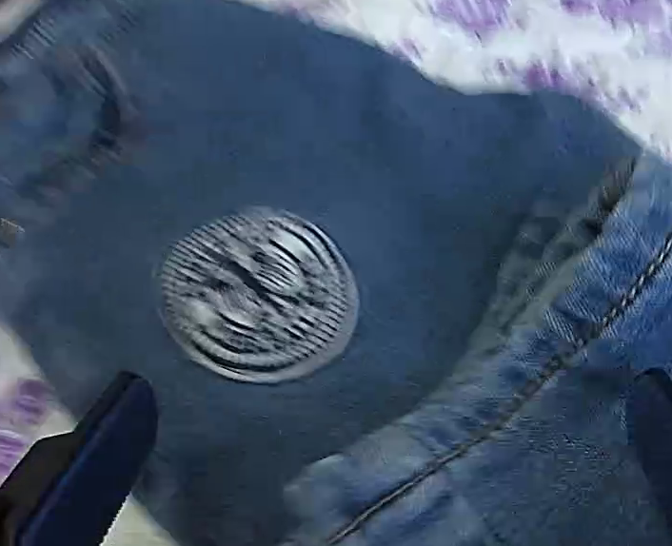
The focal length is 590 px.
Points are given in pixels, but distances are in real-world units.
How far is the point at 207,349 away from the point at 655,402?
110mm

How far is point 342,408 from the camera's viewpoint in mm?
144

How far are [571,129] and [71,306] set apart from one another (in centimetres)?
16.2

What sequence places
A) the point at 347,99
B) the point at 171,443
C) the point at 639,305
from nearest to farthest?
1. the point at 639,305
2. the point at 171,443
3. the point at 347,99

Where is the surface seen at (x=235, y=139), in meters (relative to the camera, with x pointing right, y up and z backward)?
(-0.035, 0.045, -0.195)

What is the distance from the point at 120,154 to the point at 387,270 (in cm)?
10.6

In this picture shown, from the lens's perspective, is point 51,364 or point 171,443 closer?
point 171,443

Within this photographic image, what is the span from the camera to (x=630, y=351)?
11.1 centimetres

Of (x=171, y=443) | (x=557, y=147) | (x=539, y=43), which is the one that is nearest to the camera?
(x=171, y=443)

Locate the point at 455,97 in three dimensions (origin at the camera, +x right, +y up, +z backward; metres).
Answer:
(0.039, 0.058, -0.186)

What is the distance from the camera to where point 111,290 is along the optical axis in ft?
0.550

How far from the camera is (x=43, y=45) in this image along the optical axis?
0.220 m

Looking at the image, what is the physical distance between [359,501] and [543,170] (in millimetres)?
107

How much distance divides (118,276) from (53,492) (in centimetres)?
10.3

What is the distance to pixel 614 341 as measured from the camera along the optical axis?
0.112 metres

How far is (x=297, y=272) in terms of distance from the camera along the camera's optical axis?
166 millimetres

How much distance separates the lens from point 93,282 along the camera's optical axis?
0.557ft

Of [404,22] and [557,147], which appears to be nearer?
[557,147]

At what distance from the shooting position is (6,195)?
19.6 cm

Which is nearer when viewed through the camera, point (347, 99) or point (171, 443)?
point (171, 443)

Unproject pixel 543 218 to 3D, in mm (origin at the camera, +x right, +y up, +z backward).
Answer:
(57, 14, -153)

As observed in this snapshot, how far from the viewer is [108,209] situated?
0.185 metres

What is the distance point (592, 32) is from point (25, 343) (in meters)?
0.281
